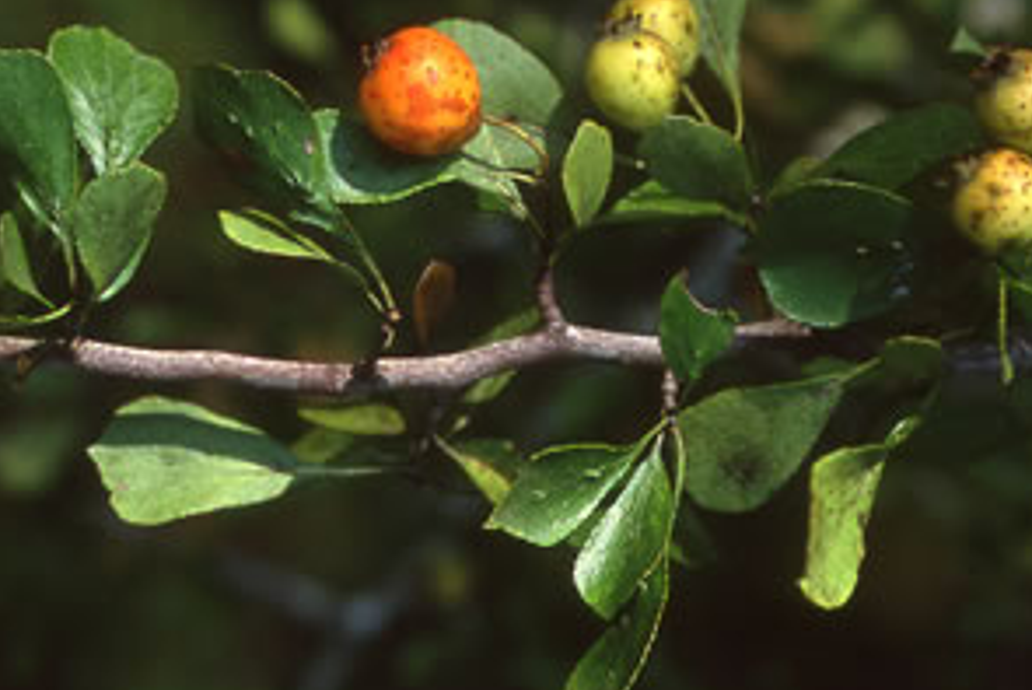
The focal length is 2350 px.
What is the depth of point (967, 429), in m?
0.257
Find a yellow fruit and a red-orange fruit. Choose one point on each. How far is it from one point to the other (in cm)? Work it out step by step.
Yellow fruit: at (1005, 201), depth ≈ 23.7 cm
Red-orange fruit: at (421, 92), depth ≈ 24.0 cm
Offset in the image plane ≈ 6.0 cm
Depth offset = 24.0 − 23.7 = 0.3 cm
Straight-line distance = √(offset in the image plane² + depth offset²) = √(6.0² + 0.3²) = 6.0 cm
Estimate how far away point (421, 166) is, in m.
0.246
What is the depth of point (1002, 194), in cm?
23.7
